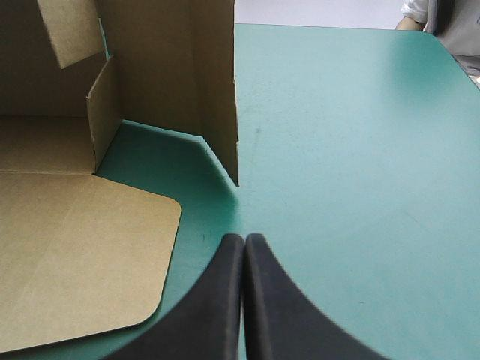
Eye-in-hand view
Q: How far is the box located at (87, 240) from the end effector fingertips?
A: Approximately 230 millimetres
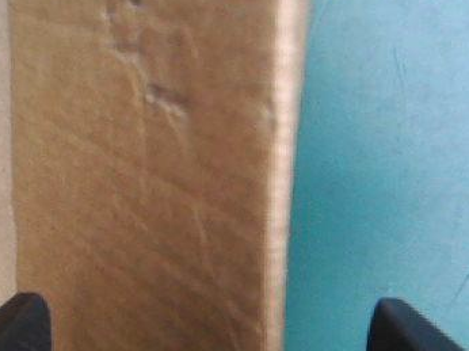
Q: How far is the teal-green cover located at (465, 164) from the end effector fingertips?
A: Approximately 106 millimetres
